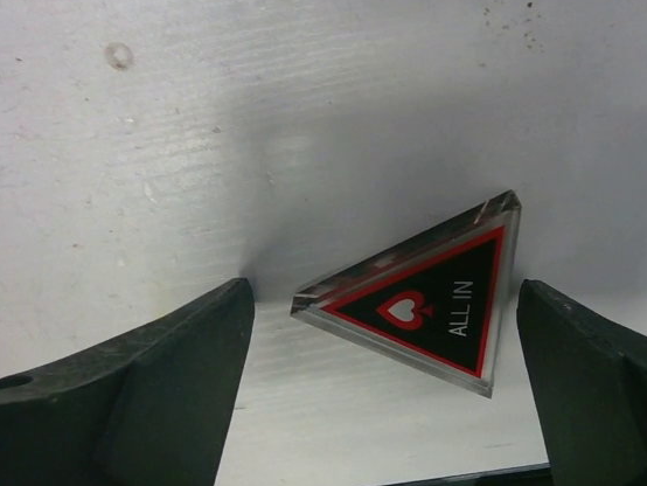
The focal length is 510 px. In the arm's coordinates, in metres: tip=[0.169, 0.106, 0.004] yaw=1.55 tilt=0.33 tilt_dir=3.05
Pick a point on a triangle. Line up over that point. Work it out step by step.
Triangle: pixel (414, 303)
Going straight down, the gripper lands at: (384, 287)
Offset right in the image ≈ 0.009 m
Offset up in the image ≈ -0.003 m
Image right, in the arm's axes = (cos(yaw), sin(yaw)) = (cos(1.55), sin(1.55)) = (0.021, 1.000)
Image up, in the arm's axes = (-sin(yaw), cos(yaw)) = (-1.000, 0.021)
Move = offset right × image right + offset up × image up = 0.009 × (0.021, 1.000) + (-0.003) × (-1.000, 0.021) = (0.003, 0.009) m
New position = tip + move = (0.169, 0.106) + (0.003, 0.009) = (0.172, 0.115) m
Length of the move = √(0.003² + 0.009²) = 0.009 m
Lined up to begin with (within 0.02 m)? 0.009 < 0.02, so yes
